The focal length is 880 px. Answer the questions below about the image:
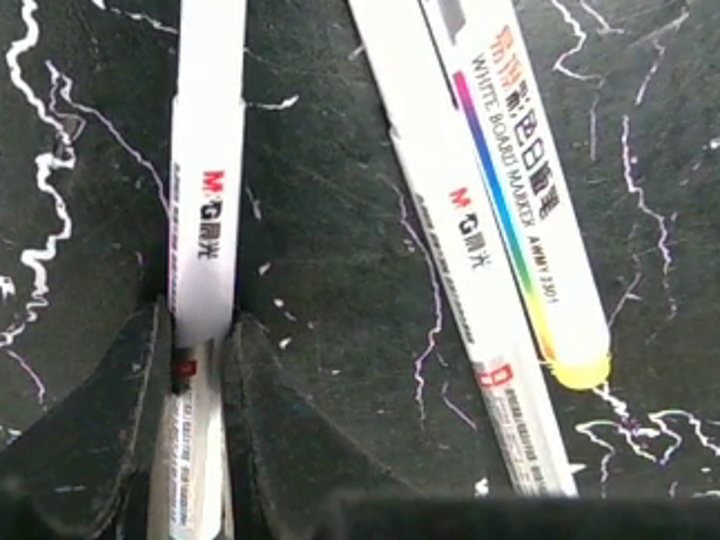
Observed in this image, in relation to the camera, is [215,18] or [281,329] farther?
[281,329]

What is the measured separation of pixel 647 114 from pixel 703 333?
47mm

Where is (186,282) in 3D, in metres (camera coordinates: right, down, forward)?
(-0.026, 0.002, 0.131)

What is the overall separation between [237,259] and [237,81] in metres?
0.035

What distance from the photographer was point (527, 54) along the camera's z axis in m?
0.124

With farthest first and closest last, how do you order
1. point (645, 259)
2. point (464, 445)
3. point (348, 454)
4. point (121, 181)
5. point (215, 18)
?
point (464, 445) > point (645, 259) > point (121, 181) > point (215, 18) > point (348, 454)

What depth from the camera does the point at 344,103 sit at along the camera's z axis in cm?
12.5

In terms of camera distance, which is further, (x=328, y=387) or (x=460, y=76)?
(x=328, y=387)

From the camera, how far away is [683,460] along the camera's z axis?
0.598ft

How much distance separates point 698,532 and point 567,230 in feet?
0.324

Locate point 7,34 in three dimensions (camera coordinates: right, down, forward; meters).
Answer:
(-0.048, -0.032, 0.112)

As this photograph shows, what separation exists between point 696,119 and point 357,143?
0.159 ft

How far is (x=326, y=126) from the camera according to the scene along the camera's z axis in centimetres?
12.7

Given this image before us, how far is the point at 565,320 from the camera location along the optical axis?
0.466ft

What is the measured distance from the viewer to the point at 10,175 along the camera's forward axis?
12.5 centimetres

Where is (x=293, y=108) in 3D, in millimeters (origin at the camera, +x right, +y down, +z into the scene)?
(-10, -23, 125)

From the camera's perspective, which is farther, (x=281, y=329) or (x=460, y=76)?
(x=281, y=329)

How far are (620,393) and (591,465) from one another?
1.9 cm

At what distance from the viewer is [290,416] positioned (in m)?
0.096

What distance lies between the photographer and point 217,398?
0.144 m

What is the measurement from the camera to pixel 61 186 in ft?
0.419

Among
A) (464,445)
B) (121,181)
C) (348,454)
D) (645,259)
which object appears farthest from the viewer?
(464,445)

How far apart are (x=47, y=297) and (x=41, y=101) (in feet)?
0.121
